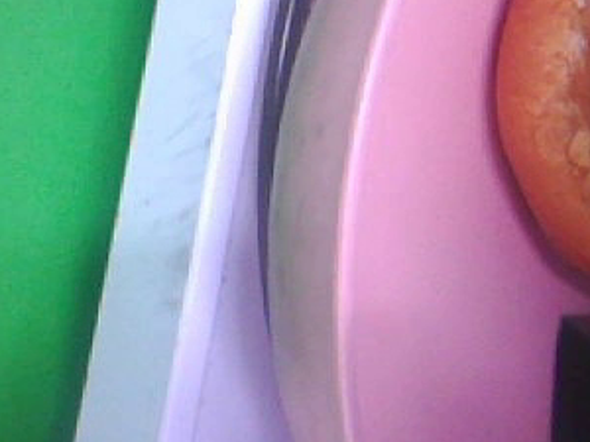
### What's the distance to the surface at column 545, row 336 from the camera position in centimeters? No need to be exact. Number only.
24

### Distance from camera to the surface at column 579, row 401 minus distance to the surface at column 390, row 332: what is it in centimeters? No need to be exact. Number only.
-9

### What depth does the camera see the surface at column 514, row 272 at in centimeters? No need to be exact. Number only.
23

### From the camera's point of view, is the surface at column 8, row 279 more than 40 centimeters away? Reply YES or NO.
NO

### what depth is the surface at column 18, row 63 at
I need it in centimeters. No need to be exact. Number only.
19

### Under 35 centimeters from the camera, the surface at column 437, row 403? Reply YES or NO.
YES

